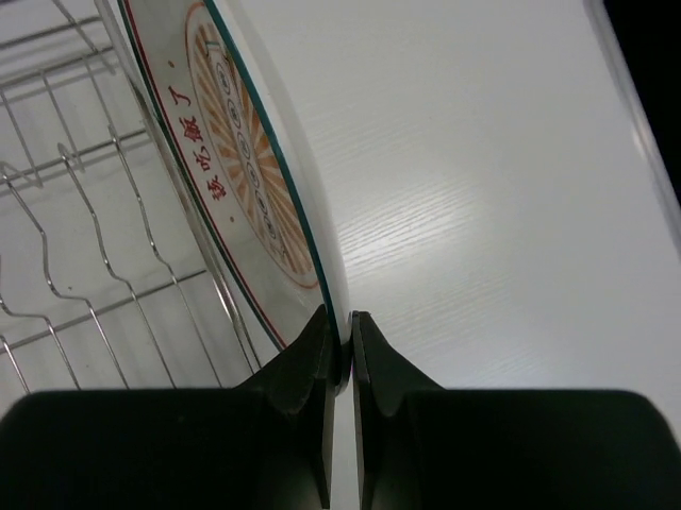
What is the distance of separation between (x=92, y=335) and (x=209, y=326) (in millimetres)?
86

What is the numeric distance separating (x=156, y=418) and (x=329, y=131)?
323 millimetres

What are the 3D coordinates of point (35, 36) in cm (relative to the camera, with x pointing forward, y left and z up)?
(30.9, 23.3, 16.7)

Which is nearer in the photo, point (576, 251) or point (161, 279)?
point (161, 279)

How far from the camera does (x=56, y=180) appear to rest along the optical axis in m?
0.311

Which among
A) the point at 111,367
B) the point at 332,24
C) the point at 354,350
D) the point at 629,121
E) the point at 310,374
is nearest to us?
the point at 310,374

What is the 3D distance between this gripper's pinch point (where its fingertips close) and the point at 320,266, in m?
0.038

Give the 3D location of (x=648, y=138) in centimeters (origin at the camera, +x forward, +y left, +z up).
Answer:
(36.6, -26.6, 10.8)

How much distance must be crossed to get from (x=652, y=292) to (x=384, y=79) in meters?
0.296

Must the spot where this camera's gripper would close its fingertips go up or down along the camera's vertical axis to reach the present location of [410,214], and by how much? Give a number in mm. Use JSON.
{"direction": "up", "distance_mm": 59}

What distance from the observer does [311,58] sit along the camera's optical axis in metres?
0.334

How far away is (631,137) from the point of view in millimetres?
363

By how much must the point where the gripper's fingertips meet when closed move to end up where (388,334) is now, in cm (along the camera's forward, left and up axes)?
(18.7, -3.5, -3.8)

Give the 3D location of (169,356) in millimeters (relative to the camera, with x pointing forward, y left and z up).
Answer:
(318, 136, -74)

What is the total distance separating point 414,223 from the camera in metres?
0.340

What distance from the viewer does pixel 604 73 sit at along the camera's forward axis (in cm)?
36.1

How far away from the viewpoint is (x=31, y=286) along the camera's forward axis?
0.308m

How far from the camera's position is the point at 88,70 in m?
0.314

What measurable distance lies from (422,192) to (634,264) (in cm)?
19.8

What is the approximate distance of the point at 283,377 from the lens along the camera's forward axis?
0.086 meters

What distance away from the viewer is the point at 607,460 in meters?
0.030

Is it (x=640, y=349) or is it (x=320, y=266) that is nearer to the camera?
(x=320, y=266)

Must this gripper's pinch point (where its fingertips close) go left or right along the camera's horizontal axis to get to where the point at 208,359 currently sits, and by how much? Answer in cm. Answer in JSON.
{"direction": "left", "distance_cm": 10.4}

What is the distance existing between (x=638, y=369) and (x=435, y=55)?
32.0 centimetres

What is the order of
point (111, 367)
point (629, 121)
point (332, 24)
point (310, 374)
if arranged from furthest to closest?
point (629, 121) → point (332, 24) → point (111, 367) → point (310, 374)

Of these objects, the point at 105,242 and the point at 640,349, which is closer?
the point at 105,242

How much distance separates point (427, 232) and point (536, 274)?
0.332 ft
